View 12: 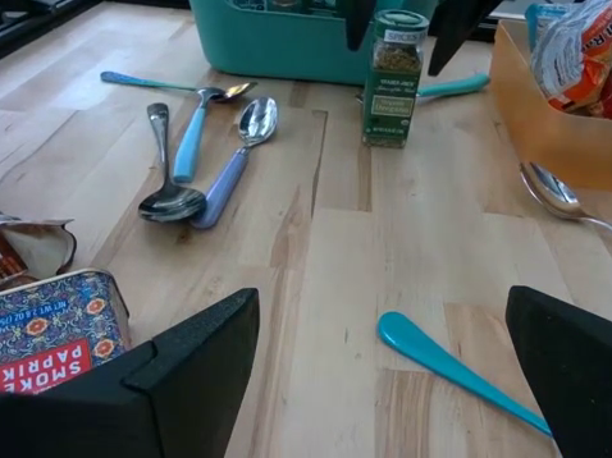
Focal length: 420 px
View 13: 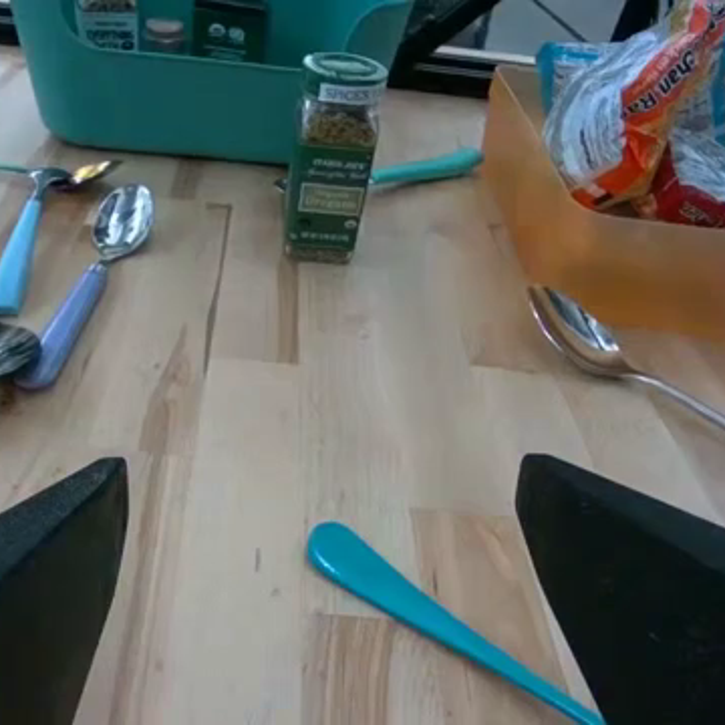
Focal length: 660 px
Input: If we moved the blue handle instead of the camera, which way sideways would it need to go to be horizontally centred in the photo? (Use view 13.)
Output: right
